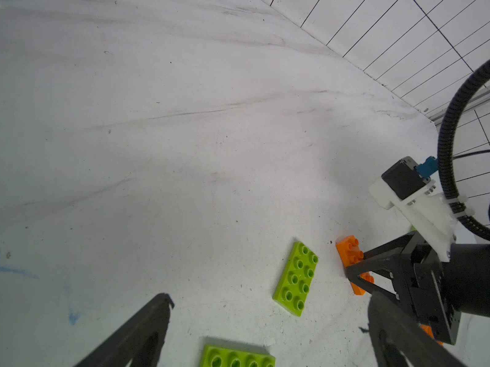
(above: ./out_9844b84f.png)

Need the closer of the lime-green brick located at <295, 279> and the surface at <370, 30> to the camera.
The lime-green brick located at <295, 279> sits closer.
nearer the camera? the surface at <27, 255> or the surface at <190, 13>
The nearer one is the surface at <27, 255>.
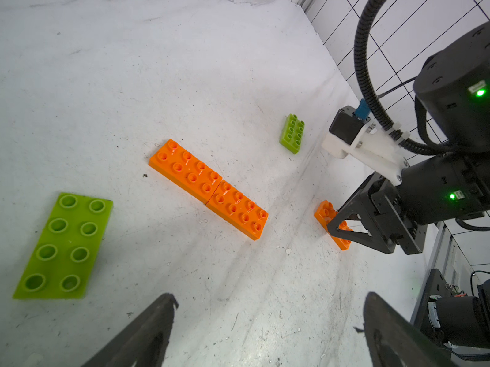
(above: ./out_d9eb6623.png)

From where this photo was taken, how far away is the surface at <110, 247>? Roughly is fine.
0.16 m from the camera.
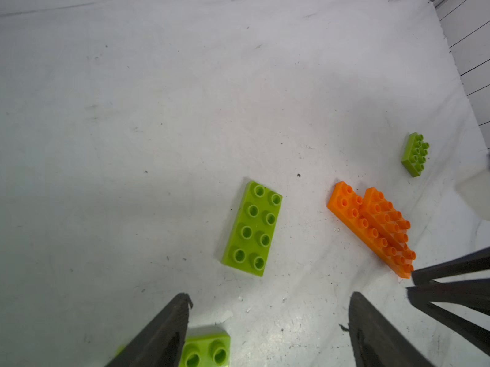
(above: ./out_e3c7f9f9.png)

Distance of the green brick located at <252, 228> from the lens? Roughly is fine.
About 0.16 m.
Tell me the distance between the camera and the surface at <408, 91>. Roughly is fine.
Approximately 0.34 m.
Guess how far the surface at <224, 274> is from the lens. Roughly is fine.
It's about 0.15 m away.
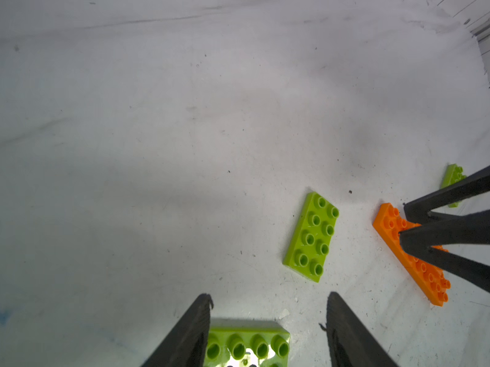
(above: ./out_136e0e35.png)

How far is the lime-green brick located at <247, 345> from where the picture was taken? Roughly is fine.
About 0.13 m.
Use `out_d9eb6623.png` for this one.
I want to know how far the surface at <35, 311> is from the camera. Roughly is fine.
The surface at <35, 311> sits about 0.13 m away.
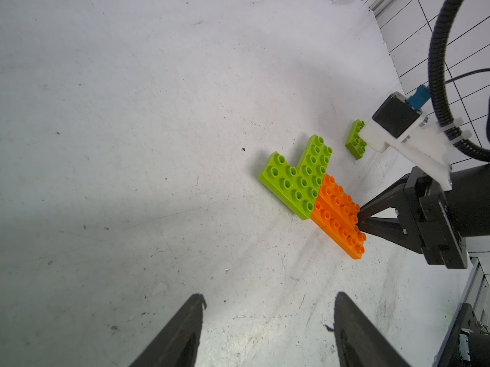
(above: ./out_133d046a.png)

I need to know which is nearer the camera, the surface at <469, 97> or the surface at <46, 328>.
the surface at <46, 328>
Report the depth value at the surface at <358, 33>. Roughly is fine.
Estimated at 0.46 m.
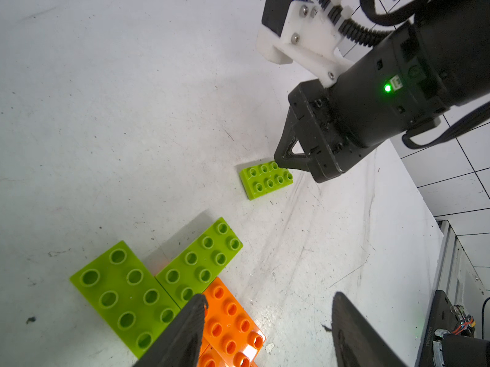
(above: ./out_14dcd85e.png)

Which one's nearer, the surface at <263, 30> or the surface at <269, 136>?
It's the surface at <263, 30>.
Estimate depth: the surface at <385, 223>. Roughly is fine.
Estimated at 0.33 m.
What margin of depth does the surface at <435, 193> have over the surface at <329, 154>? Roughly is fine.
I'd say 0.31 m.
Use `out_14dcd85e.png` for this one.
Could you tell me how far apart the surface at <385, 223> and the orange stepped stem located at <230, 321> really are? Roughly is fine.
My estimate is 0.30 m.
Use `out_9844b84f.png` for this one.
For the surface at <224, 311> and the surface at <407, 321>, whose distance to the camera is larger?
The surface at <224, 311> sits farther back.
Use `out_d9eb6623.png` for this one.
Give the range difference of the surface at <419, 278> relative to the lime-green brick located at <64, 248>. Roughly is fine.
Something like 0.20 m.
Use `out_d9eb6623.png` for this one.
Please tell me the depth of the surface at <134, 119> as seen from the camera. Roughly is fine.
0.21 m, roughly.
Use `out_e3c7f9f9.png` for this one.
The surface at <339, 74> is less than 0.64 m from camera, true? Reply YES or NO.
YES
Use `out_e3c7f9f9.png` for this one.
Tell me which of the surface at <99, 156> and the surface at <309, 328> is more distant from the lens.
Probably the surface at <309, 328>.
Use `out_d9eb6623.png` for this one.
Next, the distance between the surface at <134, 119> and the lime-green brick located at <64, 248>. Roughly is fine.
About 0.12 m.
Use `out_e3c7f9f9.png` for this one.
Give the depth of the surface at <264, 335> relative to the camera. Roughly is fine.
Its depth is about 0.15 m.
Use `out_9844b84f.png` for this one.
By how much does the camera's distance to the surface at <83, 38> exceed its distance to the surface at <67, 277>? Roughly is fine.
Approximately 0.05 m.
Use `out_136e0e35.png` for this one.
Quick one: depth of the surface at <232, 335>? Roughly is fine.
Approximately 0.13 m.
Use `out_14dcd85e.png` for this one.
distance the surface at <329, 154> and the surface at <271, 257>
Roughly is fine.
About 0.12 m apart.
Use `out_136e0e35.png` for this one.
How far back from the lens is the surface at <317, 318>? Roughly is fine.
I'd say 0.16 m.
